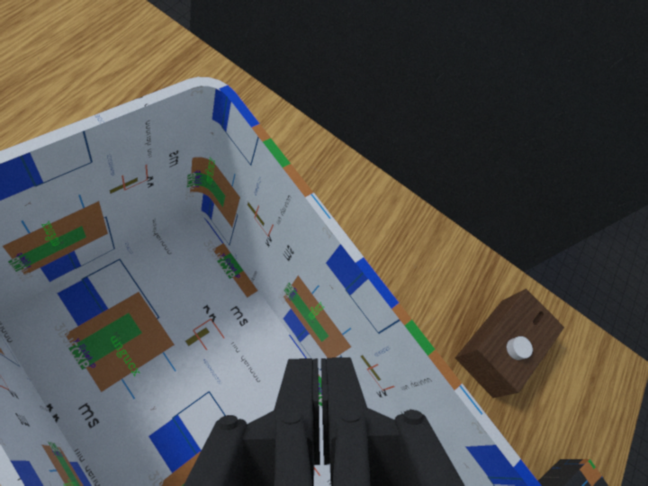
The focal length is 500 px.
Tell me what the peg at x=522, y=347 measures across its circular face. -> 15mm.
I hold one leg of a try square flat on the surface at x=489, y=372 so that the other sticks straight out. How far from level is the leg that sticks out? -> 0°.
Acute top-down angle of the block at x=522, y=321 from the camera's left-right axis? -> 45°.
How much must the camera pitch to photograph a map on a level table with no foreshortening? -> 28°.
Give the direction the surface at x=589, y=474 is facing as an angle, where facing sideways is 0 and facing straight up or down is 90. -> 90°.
